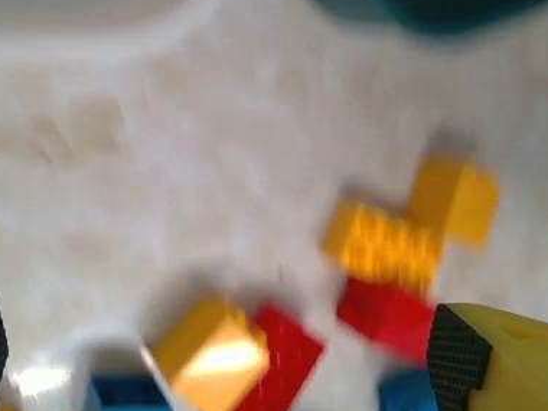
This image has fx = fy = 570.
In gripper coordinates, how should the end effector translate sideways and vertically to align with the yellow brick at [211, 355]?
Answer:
0.2 cm to the left, 12.8 cm down
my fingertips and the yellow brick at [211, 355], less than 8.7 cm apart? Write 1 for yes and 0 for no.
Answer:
0
